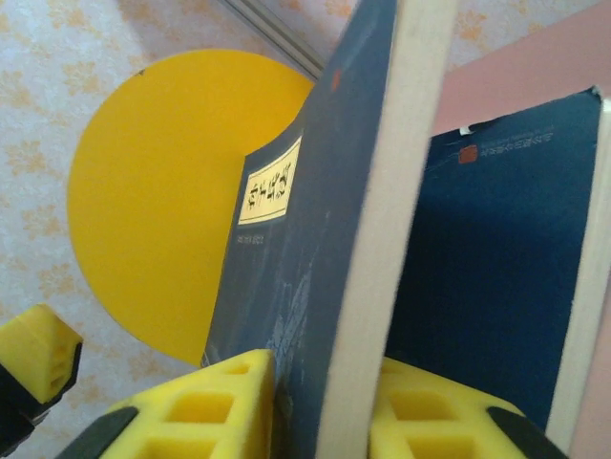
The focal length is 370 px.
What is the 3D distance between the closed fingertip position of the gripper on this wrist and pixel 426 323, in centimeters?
3.9

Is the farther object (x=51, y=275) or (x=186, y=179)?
(x=51, y=275)

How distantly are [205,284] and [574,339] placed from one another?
0.186 metres

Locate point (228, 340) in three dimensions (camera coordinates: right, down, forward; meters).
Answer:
(-0.036, 0.052, 0.168)

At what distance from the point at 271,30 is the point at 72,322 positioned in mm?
585

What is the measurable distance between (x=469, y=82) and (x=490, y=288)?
0.397 ft

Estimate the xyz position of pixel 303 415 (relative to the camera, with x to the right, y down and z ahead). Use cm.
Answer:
(-0.1, 3.3, 6.5)

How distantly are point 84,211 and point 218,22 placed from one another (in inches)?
21.87

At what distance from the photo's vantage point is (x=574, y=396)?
0.255 feet

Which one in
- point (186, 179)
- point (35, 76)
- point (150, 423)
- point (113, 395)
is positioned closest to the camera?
point (150, 423)

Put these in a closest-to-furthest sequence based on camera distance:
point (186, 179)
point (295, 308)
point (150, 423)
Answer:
1. point (150, 423)
2. point (295, 308)
3. point (186, 179)

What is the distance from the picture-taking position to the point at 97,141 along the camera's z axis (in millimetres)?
197

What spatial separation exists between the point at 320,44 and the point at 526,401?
0.676m

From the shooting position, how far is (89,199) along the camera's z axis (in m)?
0.196

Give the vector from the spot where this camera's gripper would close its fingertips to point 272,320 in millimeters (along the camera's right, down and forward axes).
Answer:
(-11, -9, 10)

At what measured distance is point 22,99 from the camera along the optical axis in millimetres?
532

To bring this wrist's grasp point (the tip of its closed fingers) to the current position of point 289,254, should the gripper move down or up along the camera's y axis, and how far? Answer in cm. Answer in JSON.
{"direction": "up", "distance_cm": 2.8}

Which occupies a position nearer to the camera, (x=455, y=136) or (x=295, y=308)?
(x=295, y=308)

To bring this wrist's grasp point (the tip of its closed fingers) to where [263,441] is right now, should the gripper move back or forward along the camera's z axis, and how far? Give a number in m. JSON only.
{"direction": "back", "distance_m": 0.020}

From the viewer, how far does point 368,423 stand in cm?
5.8

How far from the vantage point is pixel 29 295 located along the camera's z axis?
55.5 centimetres

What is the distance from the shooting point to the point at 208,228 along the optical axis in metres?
0.224

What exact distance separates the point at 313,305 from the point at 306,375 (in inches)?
0.49

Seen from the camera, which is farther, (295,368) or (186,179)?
(186,179)

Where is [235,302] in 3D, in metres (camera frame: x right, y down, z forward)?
(-0.034, 0.035, 0.172)

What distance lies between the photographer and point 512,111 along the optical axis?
0.145 m

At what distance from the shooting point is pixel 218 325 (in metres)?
0.202
